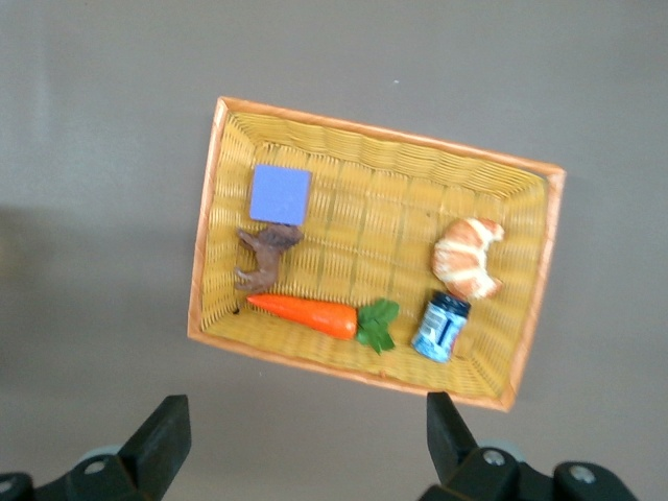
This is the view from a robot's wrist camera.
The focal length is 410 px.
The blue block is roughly 61 mm across.
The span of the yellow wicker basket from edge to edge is 392 mm.
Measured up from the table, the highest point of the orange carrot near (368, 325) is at 33 mm.
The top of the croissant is 50 mm above the table.
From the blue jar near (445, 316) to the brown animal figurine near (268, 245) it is 226 mm.
